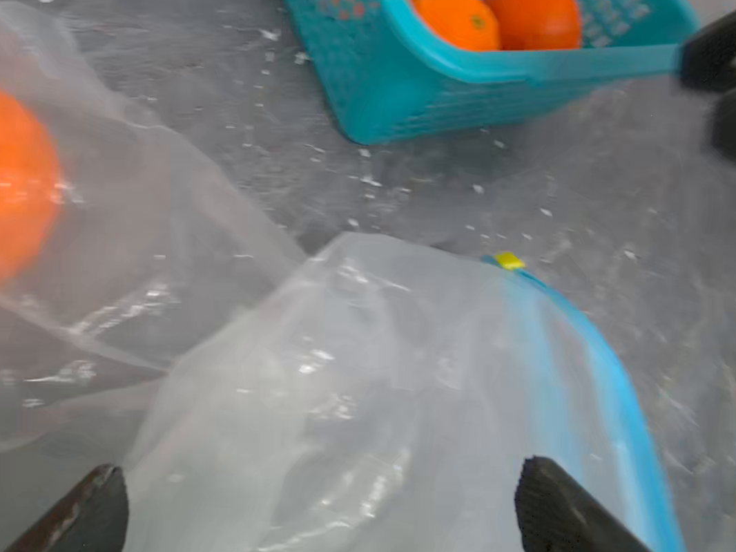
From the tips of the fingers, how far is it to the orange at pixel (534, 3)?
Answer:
0.314 meters in a straight line.
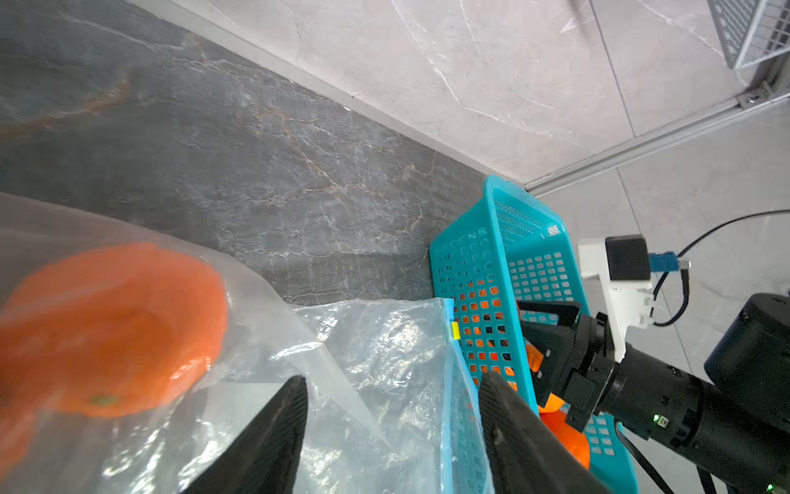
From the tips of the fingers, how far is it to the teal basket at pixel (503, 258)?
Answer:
0.177 meters in a straight line.
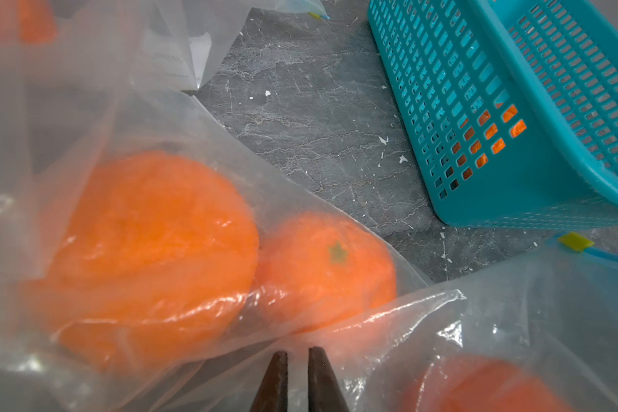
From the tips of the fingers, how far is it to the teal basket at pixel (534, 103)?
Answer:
0.157 meters in a straight line.
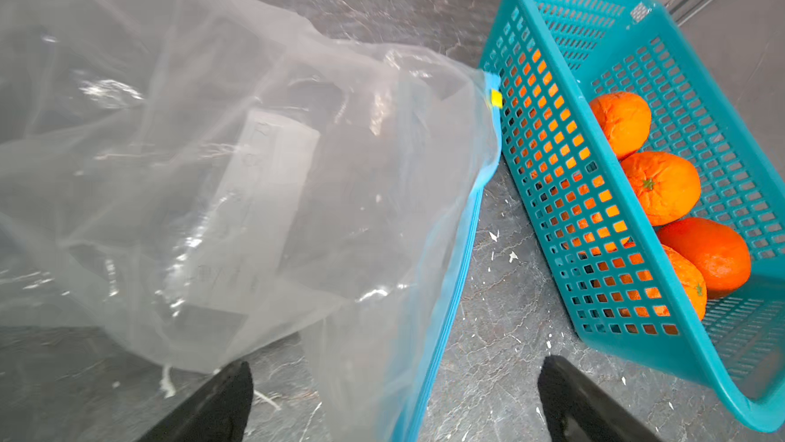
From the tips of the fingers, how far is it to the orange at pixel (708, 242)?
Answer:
0.341 meters in a straight line.
